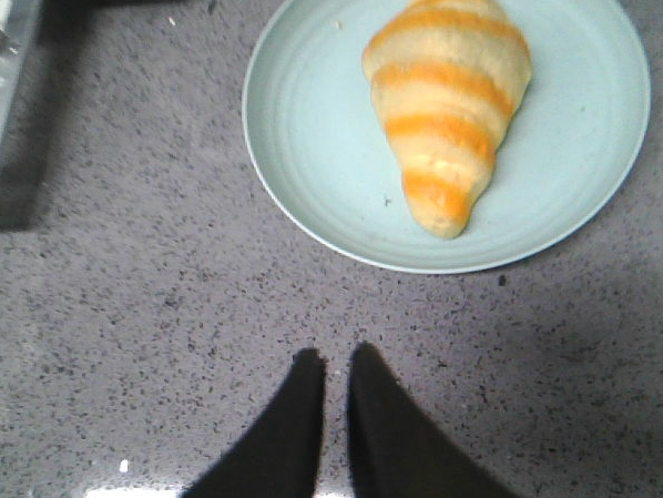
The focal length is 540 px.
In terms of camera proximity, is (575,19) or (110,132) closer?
(575,19)

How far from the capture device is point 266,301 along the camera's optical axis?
0.278 metres

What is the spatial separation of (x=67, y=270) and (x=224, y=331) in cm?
9.8

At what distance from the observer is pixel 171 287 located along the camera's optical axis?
28.8 centimetres

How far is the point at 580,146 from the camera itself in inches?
10.62

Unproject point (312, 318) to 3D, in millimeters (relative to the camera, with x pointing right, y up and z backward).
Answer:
(-10, -35, -271)

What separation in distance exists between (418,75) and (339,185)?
0.069 metres

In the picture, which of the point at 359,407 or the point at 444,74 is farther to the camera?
the point at 444,74

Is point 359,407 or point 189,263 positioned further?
point 189,263

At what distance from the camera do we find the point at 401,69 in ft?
0.844

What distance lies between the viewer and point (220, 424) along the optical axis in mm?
261

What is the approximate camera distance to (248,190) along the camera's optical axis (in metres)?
0.299

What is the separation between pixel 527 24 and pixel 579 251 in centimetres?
13.0

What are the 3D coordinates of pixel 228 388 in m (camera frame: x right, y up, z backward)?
(-0.050, -0.068, -0.266)

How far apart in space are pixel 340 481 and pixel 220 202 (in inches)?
6.10

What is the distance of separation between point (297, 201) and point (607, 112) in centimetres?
16.0

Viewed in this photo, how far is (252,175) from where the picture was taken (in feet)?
0.989

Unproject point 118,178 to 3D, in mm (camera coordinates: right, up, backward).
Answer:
(-122, 41, -314)

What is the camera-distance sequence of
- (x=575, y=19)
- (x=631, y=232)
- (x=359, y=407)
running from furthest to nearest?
(x=575, y=19)
(x=631, y=232)
(x=359, y=407)

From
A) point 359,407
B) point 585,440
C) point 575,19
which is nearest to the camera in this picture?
point 359,407

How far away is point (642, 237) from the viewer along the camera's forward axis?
25.6 cm

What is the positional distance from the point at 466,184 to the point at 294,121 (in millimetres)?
106

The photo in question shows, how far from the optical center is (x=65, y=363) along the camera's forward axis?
0.284m
